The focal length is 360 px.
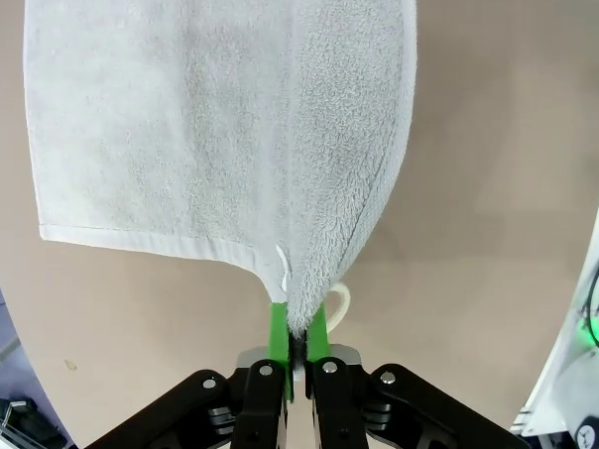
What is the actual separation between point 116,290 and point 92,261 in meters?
0.035

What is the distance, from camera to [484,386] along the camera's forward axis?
0.855 feet

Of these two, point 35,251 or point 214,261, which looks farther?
point 35,251

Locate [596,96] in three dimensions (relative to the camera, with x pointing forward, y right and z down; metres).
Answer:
(0.170, 0.198, -0.086)

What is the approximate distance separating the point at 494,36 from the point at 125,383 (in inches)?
17.90

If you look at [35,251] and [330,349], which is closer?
[330,349]

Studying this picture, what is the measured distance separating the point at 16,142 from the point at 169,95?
0.184m

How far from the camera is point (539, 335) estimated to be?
23.5 centimetres

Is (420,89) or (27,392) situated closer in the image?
(420,89)

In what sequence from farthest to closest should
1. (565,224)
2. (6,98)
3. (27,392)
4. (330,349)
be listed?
(27,392) > (6,98) > (565,224) > (330,349)

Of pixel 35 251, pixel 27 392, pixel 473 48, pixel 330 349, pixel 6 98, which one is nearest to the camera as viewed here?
pixel 330 349

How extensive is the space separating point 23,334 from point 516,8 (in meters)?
0.603

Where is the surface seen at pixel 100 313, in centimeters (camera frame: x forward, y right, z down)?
(30.6, -19.3, 8.6)

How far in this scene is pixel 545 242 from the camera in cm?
21.1

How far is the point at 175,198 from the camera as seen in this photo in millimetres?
248

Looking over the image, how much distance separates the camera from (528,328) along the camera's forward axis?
0.771 feet

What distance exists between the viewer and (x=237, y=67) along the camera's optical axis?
20.9 cm

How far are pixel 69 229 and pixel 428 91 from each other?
1.000ft

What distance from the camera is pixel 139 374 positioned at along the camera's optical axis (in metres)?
0.328

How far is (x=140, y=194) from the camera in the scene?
0.251 m

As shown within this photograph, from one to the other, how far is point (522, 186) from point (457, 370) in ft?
0.509

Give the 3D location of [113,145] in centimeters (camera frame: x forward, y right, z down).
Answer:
(24.1, -13.9, -6.0)

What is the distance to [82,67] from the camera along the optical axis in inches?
8.79
